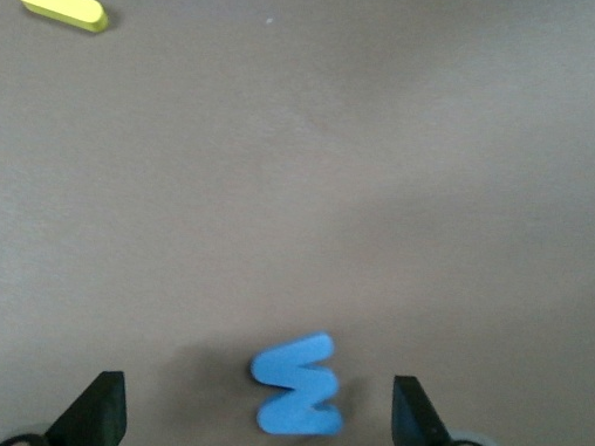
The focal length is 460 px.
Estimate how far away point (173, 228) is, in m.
0.178
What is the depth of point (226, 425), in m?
0.177
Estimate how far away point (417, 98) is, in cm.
18.8
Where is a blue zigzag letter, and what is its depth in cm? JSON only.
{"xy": [299, 411], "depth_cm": 17.2}
